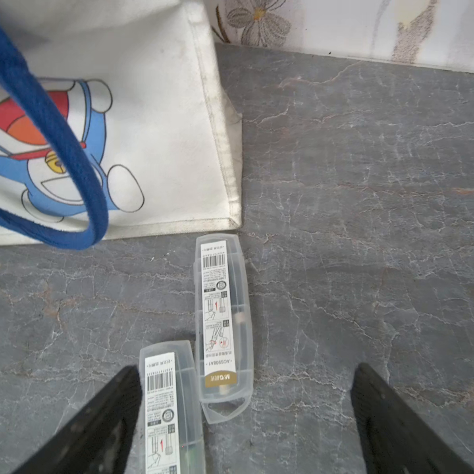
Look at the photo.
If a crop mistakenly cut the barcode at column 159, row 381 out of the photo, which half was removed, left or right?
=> left
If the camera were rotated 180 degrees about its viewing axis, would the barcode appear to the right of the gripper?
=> yes
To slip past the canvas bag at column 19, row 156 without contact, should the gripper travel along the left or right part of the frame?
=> right
